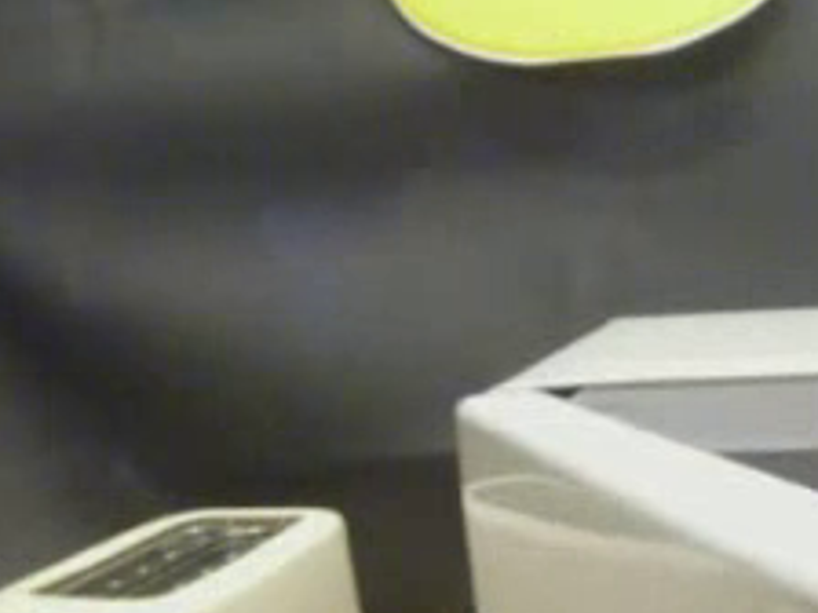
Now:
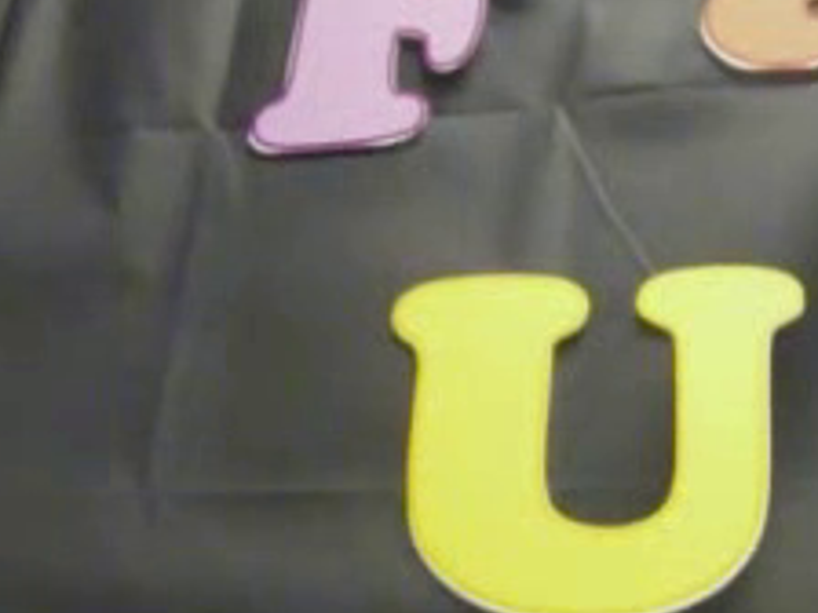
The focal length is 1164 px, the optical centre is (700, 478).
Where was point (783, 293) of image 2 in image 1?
out of view
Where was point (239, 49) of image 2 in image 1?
out of view
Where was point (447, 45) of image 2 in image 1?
out of view
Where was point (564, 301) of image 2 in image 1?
out of view
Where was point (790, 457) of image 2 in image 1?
out of view
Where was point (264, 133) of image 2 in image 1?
out of view
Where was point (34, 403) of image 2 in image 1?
out of view
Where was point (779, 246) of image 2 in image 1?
out of view
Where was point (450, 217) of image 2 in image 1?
out of view
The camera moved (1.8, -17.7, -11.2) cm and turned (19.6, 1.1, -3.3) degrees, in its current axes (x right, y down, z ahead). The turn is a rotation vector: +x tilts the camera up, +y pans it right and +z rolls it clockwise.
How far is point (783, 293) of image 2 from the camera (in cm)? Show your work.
Same point in image 1: out of view, so can't triangulate
Depth by eye: about 99.4 cm
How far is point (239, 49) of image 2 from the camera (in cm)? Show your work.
Same point in image 1: out of view, so can't triangulate
Depth by eye: about 110.0 cm
